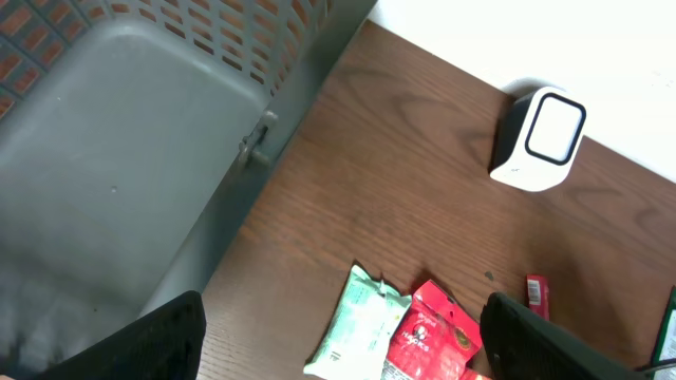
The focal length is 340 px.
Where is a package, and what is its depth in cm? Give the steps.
Location: (349, 359)
Opposite edges: (331, 320), (388, 346)
Apparent size = √((388 − 331)² + (346 − 320)²) = 63 px
Actual size ≈ 7.1 cm
Distance from the camera = focal length × actual size / apparent size = 340 × 7.1 / 63 = 38.3 cm
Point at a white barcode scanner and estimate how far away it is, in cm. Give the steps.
Location: (543, 122)
Opposite edges: (519, 188), (557, 89)
Apparent size = √((557 − 519)² + (188 − 89)²) = 106 px
Actual size ≈ 14.1 cm
Distance from the camera = focal length × actual size / apparent size = 340 × 14.1 / 106 = 45.2 cm
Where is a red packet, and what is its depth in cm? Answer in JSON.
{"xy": [536, 281], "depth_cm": 48.2}
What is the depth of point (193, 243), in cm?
14.0
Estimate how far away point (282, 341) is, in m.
0.394
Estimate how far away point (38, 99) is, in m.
0.350
